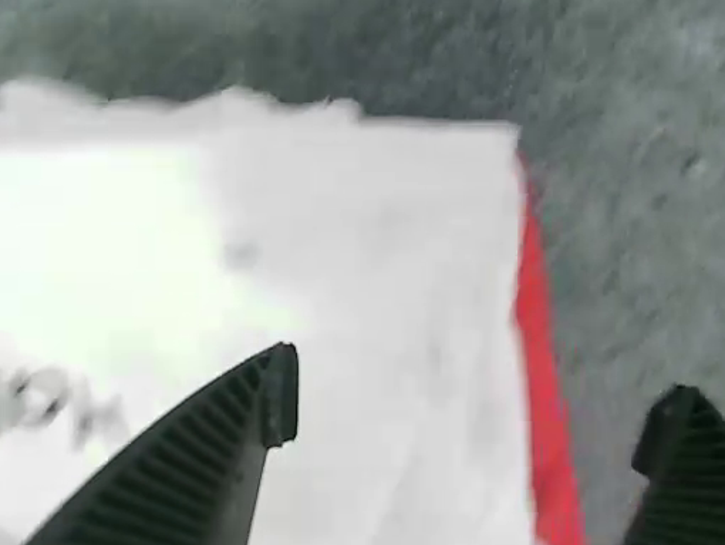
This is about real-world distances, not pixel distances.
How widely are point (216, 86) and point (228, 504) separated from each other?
0.162 m

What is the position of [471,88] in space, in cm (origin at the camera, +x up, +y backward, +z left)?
(6.4, -22.2, -3.8)

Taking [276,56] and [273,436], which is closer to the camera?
[273,436]

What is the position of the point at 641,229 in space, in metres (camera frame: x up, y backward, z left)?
(0.015, -0.226, -0.097)

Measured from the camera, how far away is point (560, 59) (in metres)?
0.223

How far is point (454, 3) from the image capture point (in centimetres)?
22.1

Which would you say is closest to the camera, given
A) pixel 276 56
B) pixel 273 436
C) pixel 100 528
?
pixel 100 528

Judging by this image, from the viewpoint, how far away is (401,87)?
22.1 centimetres

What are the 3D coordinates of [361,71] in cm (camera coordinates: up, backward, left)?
(6.9, -22.0, 0.0)

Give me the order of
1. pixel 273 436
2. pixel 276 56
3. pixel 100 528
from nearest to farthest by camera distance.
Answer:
pixel 100 528 < pixel 273 436 < pixel 276 56

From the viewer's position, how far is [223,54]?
218 mm

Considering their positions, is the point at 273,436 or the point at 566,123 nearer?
the point at 273,436

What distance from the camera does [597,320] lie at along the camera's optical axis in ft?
0.741

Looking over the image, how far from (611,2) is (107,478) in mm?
219

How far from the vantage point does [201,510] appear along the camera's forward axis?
9.0 centimetres

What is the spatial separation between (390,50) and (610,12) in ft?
0.256

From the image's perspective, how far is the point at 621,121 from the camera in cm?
22.5

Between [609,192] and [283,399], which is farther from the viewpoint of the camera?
[609,192]

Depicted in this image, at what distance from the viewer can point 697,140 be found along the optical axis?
0.742 ft

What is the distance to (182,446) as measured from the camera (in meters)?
0.099

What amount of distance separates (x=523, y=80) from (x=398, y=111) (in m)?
0.045

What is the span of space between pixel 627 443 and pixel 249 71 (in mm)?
184

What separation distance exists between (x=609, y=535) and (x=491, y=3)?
0.620 ft
